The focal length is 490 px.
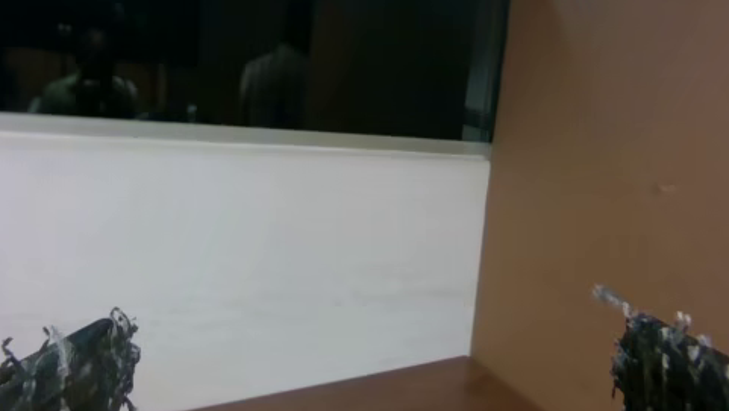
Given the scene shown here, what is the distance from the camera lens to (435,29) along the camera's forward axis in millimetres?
788

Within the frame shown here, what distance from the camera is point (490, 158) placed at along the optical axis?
840 millimetres

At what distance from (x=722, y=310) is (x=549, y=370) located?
0.271 meters

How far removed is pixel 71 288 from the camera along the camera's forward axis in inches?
22.16

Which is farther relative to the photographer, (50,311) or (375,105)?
(375,105)

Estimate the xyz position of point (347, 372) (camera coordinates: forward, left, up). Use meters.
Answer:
(0.777, 0.026, -0.260)

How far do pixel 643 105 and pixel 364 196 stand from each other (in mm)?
385

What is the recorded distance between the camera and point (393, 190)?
749 mm

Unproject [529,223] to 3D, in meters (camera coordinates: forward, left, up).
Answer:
(0.771, -0.258, -0.028)

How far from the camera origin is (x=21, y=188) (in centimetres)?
52.0

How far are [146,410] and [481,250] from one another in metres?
0.567

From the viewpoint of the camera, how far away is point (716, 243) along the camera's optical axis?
539mm

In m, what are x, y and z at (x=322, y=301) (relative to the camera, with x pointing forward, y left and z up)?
(0.728, 0.062, -0.140)

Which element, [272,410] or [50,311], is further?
[272,410]

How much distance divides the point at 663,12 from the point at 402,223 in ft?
1.445

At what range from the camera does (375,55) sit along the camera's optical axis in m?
0.745

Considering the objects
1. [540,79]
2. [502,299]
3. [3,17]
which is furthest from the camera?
[502,299]

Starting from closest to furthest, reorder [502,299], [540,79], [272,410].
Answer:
1. [272,410]
2. [540,79]
3. [502,299]

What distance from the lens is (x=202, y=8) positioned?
2.010 ft

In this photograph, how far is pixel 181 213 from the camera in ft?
1.985

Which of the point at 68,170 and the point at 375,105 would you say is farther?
the point at 375,105

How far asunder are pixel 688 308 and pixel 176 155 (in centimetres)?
62.6

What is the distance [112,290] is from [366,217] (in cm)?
34.8
